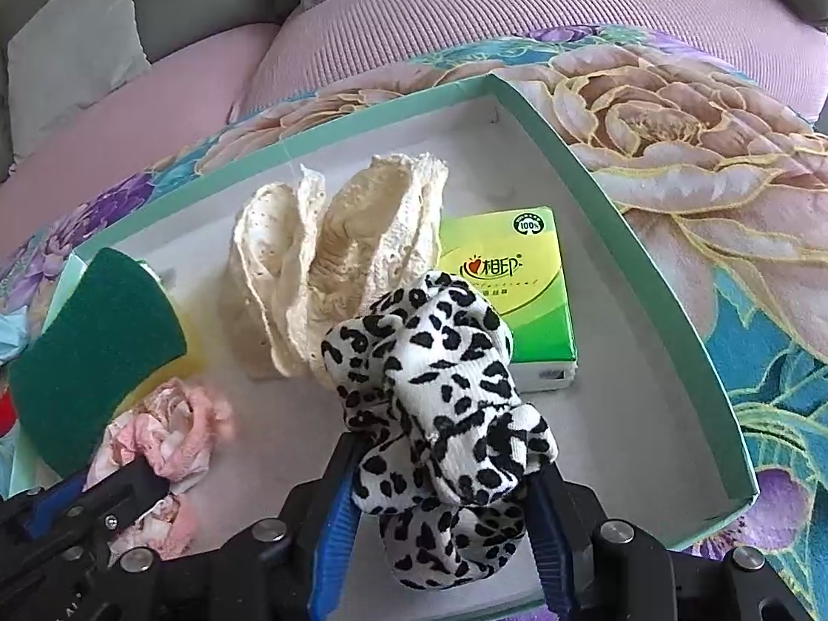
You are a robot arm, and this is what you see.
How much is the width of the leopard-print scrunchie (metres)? Probably around 0.042 m.
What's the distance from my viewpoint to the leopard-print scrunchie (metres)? It's 0.095 m away.
